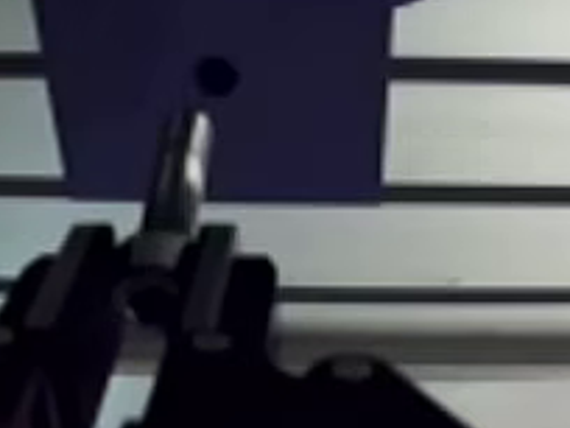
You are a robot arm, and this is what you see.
Tell me the distance from the viewpoint to the spot at pixel (434, 43). I need it in cm.

Its depth is about 30.3cm.

Estimate the real-world distance between the spot at pixel (473, 323) and the spot at pixel (484, 387). I need it in cm.

It comes to 2.9cm.

Is the camera closer to the spot at pixel (473, 323) than to the spot at pixel (183, 146)? (Y/N)

N.

I'd like the distance from the camera to the spot at pixel (359, 216). I need it in cm.

Maybe 35.2cm.

is the spot at pixel (484, 387) more distant from the lens than the spot at pixel (311, 104)
(Y/N)

Y.

